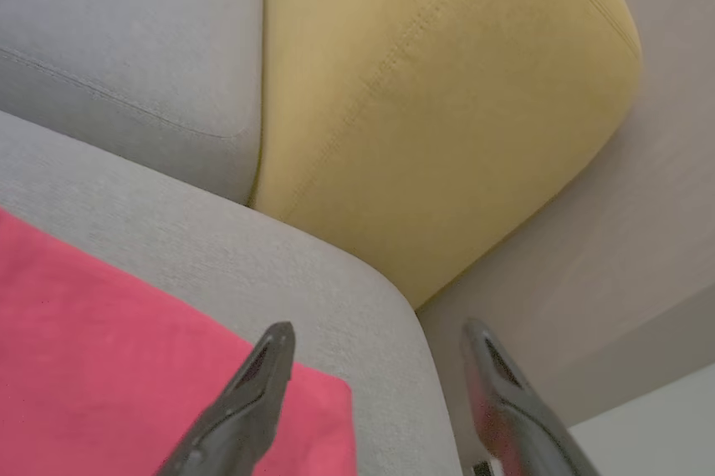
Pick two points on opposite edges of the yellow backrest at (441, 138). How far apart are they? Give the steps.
Physical span ~ 40.1 cm
Edge pixels: (262, 138), (610, 138)
Apparent span = 610 - 262 = 348 px
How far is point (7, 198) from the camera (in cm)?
23.5
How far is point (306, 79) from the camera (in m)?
0.463
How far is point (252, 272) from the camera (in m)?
0.328
